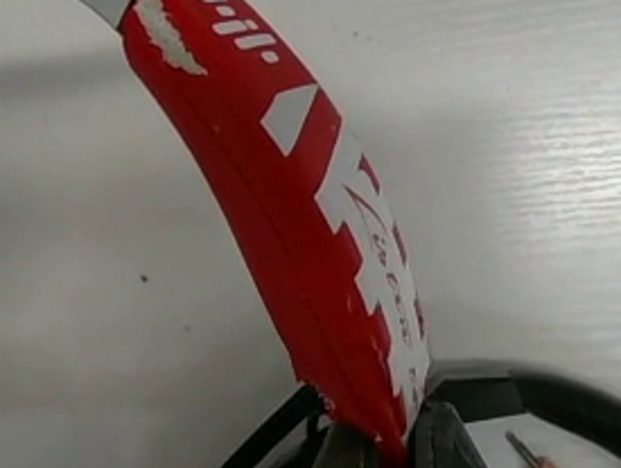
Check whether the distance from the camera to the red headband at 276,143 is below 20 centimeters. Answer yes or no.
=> Yes.
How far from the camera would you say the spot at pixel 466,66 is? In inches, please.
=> About 10.6 inches.
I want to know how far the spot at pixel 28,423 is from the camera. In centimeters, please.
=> About 29.8 centimeters.
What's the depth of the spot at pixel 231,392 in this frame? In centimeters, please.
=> About 28.5 centimeters.
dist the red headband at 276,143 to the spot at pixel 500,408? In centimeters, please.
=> About 14.5 centimeters.
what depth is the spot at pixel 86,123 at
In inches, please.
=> About 11.4 inches.
